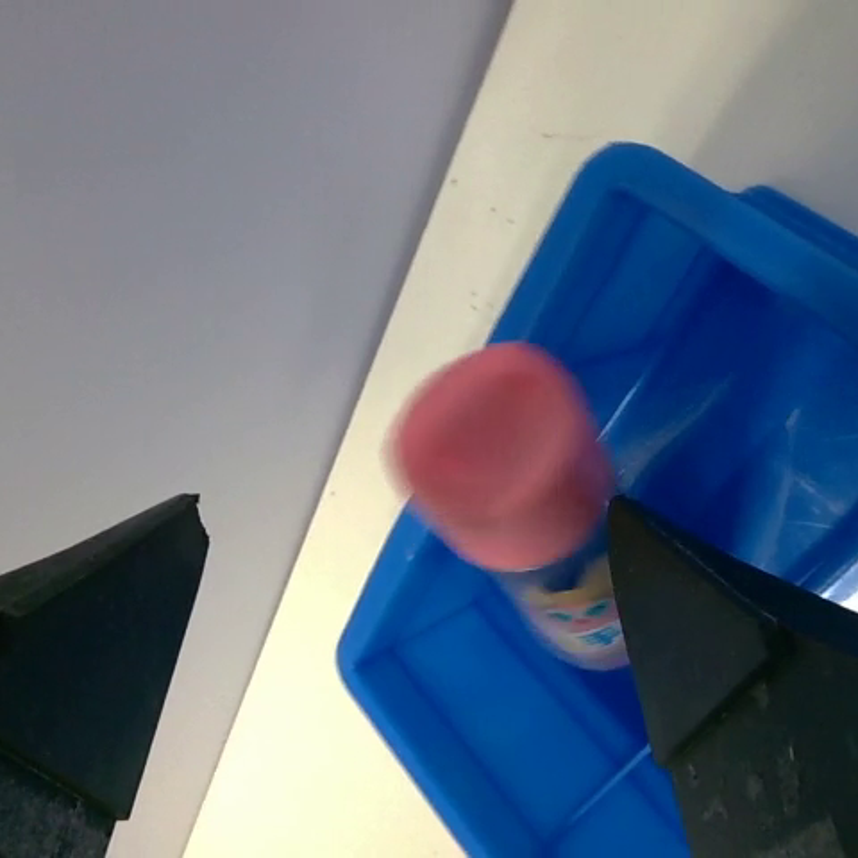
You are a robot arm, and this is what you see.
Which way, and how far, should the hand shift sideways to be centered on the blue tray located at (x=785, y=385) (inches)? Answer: It's 4.3 inches right.
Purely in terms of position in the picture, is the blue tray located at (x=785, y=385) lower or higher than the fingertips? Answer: The blue tray located at (x=785, y=385) is higher in the picture.
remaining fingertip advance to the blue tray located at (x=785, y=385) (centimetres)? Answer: 5.9 centimetres more.
